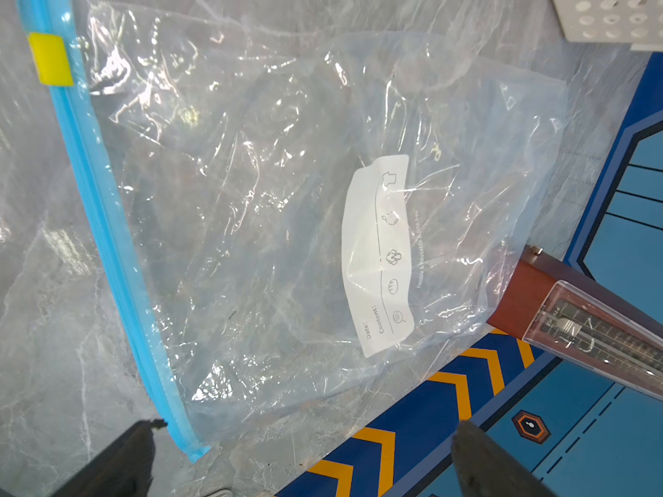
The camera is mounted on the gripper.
Identify the one nearer the gripper fingertips: the white label or the white basket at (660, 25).
Answer: The answer is the white label.
